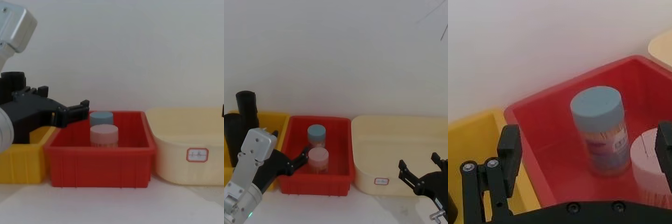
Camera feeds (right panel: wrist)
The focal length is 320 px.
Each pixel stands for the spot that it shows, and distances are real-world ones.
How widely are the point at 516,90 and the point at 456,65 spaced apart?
0.249 ft

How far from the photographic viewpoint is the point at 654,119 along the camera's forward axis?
1.266 feet

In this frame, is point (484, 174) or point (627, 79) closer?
point (484, 174)

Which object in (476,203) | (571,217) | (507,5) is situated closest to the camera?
(571,217)

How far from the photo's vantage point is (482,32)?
0.353 meters

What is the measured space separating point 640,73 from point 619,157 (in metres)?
0.123

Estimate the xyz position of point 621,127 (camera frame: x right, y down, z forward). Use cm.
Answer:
(5.9, 1.4, 30.7)

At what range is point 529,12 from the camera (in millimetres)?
366

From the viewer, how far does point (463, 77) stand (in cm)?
36.6

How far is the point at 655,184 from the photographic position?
0.724 feet

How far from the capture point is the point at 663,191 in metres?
0.221

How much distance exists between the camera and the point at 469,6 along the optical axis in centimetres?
33.8

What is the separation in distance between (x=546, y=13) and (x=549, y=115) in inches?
4.72

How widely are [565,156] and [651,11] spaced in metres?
0.232

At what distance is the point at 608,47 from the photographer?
0.424 m

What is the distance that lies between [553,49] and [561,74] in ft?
0.114

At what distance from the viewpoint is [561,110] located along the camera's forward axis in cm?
38.0

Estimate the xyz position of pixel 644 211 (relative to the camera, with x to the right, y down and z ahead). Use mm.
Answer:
(31, 36, 116)

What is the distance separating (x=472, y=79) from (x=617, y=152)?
0.182 meters

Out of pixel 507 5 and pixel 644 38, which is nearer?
pixel 507 5

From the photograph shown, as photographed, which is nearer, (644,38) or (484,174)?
(484,174)

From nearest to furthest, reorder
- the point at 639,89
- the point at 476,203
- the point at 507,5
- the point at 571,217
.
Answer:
1. the point at 571,217
2. the point at 476,203
3. the point at 507,5
4. the point at 639,89

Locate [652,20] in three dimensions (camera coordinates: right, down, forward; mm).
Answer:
(130, -129, 436)
